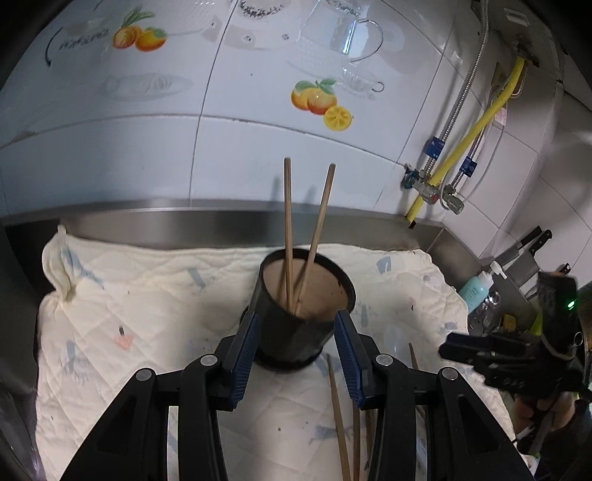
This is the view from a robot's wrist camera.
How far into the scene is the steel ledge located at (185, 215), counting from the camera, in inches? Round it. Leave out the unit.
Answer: 10
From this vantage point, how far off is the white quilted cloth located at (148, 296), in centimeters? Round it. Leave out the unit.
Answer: 26
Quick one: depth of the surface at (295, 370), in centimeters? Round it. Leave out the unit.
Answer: 25
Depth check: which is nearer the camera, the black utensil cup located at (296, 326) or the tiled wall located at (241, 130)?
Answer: black utensil cup
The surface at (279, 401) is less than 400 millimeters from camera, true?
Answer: yep
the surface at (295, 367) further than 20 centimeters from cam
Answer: yep
